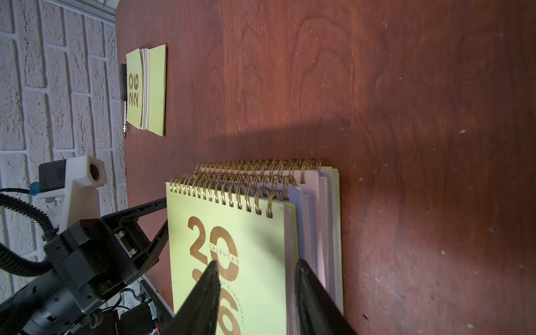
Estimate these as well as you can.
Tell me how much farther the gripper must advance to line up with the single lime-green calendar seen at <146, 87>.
34.5 centimetres

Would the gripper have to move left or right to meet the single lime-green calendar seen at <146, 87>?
left

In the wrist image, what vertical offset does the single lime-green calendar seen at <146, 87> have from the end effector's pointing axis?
up: 4.8 centimetres

